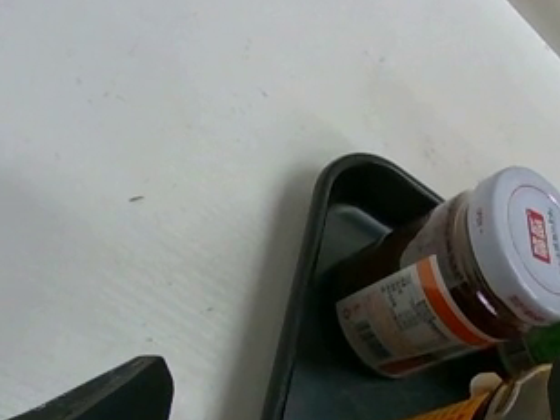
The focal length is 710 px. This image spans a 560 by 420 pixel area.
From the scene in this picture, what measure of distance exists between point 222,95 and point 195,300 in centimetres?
10.0

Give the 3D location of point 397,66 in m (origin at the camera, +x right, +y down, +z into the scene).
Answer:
(0.069, -0.083, 0.419)

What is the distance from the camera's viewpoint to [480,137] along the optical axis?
17.44 inches

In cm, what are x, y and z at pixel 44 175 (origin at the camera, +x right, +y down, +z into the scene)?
(-8.0, -1.1, 26.0)

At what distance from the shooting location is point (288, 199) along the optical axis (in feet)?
1.060

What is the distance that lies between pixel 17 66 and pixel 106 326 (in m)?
0.099

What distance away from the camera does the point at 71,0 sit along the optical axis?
30.0 cm

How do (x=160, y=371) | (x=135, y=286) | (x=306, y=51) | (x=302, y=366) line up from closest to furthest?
1. (x=160, y=371)
2. (x=135, y=286)
3. (x=302, y=366)
4. (x=306, y=51)

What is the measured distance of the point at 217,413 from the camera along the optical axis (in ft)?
0.843

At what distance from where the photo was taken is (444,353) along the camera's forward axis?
276 millimetres

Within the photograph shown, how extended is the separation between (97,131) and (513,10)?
1.260 feet

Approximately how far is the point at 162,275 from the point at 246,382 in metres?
0.051

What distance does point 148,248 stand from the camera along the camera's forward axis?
0.890 ft

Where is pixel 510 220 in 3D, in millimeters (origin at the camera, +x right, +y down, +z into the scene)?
(82, 4, 246)

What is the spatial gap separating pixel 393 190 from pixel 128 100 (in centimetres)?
12.7

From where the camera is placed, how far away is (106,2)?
1.015 ft

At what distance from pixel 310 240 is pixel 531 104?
29.0 cm

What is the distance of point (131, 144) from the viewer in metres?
0.287

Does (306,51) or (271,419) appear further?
(306,51)

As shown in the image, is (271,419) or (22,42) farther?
(22,42)

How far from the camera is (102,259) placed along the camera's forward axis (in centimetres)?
25.8

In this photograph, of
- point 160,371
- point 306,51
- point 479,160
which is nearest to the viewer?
point 160,371
